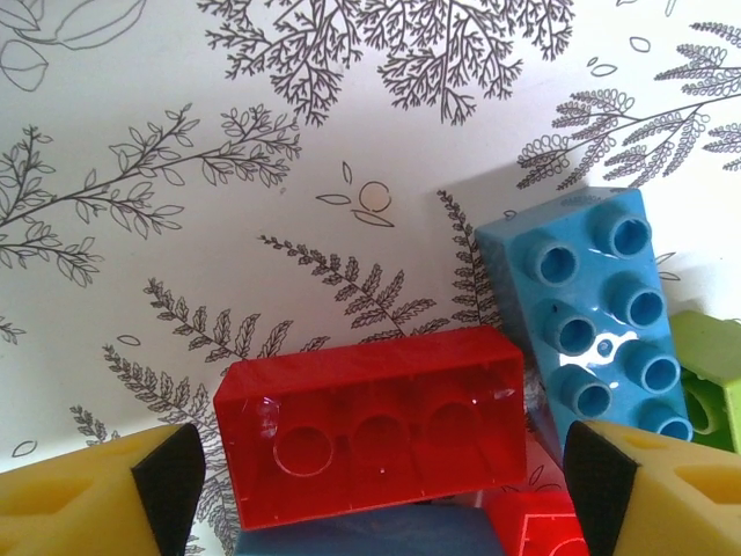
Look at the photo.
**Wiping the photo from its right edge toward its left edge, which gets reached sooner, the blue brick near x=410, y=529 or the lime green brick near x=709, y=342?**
the lime green brick

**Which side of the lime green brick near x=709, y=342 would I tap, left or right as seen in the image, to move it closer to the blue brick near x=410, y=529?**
right

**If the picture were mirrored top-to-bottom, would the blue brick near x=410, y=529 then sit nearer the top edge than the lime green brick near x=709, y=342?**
yes

